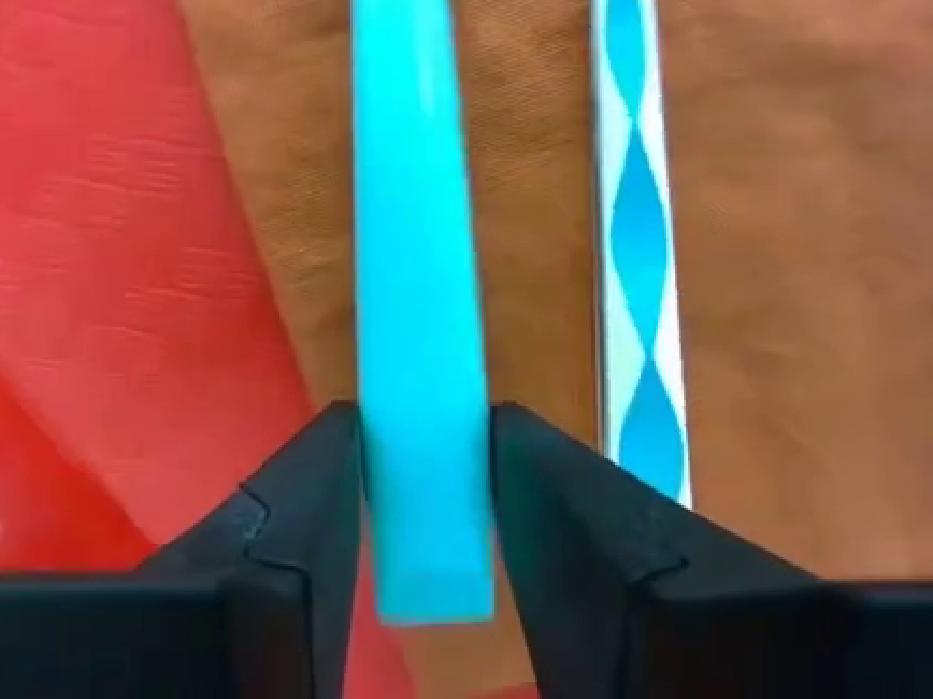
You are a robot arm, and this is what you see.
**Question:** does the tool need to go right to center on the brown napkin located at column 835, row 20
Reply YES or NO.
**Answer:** YES.

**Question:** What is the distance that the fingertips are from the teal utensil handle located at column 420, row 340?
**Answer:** 1.9 centimeters.

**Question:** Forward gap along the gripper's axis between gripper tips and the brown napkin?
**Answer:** 1.3 centimeters.

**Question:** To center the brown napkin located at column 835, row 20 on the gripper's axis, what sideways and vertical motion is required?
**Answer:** Right by 5.8 centimeters and up by 6.2 centimeters.

